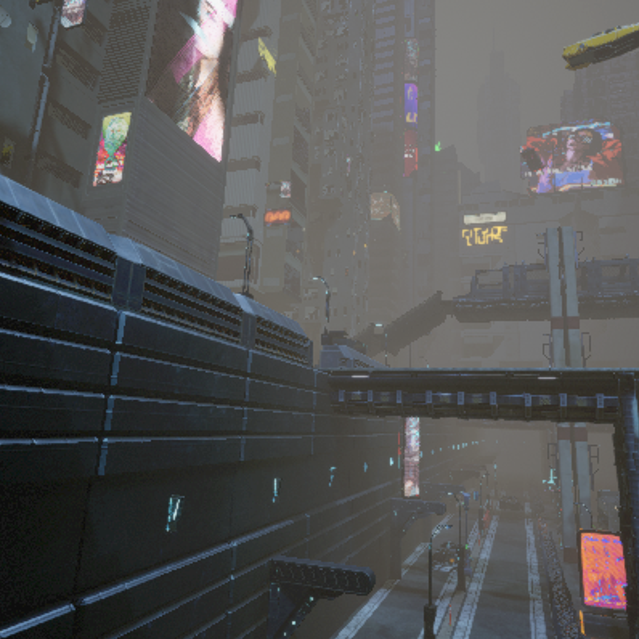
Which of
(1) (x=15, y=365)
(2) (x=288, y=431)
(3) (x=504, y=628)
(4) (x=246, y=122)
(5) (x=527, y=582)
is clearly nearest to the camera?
(1) (x=15, y=365)

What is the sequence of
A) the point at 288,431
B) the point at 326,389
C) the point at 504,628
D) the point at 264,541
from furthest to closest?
the point at 504,628, the point at 326,389, the point at 288,431, the point at 264,541

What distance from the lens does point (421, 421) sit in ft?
152

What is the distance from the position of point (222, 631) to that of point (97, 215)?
21.6 m

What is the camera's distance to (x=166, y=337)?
1320 cm

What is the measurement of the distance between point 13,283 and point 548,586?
33.3 meters

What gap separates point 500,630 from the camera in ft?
84.3

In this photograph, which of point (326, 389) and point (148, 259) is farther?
point (326, 389)

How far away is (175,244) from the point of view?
3171cm

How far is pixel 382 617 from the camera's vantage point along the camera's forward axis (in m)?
27.0

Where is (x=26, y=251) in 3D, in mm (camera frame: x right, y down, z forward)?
(-5628, -1332, 10061)

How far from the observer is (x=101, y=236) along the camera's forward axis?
12.3 m

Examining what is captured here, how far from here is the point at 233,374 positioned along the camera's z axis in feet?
53.7

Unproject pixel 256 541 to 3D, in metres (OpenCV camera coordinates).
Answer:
(-2.08, 7.33, 17.31)

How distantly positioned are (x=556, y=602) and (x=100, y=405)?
29.0m

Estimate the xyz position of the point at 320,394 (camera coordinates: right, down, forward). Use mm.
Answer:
(61, 3302, 23105)

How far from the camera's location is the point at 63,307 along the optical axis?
33.8 ft

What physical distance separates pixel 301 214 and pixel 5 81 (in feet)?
143

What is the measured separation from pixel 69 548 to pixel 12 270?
18.4ft

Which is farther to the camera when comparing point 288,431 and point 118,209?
point 118,209

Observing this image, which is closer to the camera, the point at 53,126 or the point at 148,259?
the point at 148,259

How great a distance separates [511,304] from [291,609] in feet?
115

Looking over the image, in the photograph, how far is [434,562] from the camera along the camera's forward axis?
3597 centimetres
